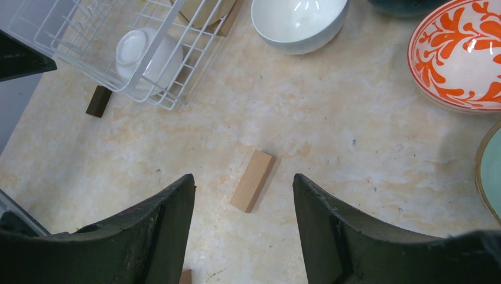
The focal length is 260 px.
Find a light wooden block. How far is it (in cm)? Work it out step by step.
Pixel: (252, 180)
Endpoints: (239, 209), (266, 153)
Size in the image = √((266 - 239)² + (209 - 153)²) = 62 px
Physical size ≈ 7.5 cm
Depth = focal length × physical size / size in the image = 260 × 7.5 / 62 = 31.5 cm
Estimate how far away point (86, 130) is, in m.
0.490
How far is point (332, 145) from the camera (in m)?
0.298
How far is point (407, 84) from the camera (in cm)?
28.4
